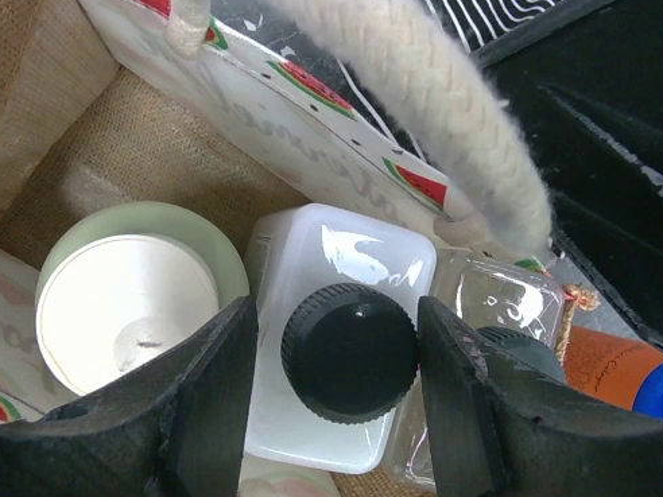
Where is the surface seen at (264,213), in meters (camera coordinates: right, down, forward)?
(-0.038, -0.020, 0.303)

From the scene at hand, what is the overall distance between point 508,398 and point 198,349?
0.192 feet

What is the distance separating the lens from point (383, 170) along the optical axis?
199 mm

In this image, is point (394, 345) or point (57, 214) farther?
point (57, 214)

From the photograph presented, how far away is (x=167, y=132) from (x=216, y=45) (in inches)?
5.35

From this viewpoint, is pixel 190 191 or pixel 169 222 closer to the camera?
pixel 169 222

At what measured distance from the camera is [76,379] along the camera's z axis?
0.457ft

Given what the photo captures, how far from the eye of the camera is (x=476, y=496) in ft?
0.277

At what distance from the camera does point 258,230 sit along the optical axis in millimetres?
284

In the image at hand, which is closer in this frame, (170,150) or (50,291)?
(50,291)

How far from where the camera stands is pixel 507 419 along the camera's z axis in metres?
0.071

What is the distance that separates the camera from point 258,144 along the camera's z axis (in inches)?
9.90

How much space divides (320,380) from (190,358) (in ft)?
0.126

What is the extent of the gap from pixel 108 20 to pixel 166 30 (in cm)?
4.1

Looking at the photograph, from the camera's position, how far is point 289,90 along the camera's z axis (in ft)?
0.575

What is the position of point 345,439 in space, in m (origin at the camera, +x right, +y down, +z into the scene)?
(0.004, 0.054, 0.149)

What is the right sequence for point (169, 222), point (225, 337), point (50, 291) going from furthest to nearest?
point (169, 222) > point (50, 291) > point (225, 337)

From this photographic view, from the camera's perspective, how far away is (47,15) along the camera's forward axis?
166mm

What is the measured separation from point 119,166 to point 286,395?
194 mm

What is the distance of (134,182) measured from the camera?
288 millimetres

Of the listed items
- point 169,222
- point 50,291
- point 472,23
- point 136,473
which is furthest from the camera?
point 472,23

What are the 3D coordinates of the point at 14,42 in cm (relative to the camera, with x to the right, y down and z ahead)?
(-9.1, -5.9, 15.1)

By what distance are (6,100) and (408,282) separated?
5.15 inches
